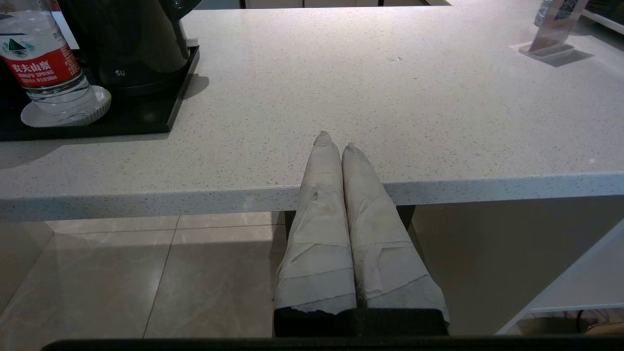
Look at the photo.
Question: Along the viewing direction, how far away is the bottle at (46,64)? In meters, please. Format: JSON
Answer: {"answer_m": 0.337}

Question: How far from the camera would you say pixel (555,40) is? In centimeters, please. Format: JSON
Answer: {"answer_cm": 52.0}

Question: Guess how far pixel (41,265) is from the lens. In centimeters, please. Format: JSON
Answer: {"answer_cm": 120.3}

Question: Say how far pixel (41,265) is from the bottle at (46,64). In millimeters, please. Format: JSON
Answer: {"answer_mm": 1245}

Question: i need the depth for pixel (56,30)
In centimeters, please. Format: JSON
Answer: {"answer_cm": 34.0}

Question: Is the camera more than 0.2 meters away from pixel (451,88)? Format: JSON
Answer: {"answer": true}

